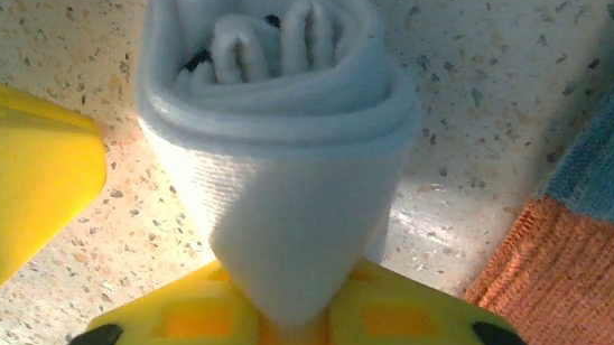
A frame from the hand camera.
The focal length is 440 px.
For the orange cuff at column 568, row 289 to reach the white sock at column 275, row 167, which depth direction relative to the camera is needed: farther or closer? Answer: Closer.
As seen from the wrist camera, should the orange cuff at column 568, row 289 be pushed left or right so that it lines up with the gripper? Answer: Left.
Looking at the picture, would you say the white sock at column 275, row 167 is left or right of the orange cuff at column 568, row 289? Answer: Left.
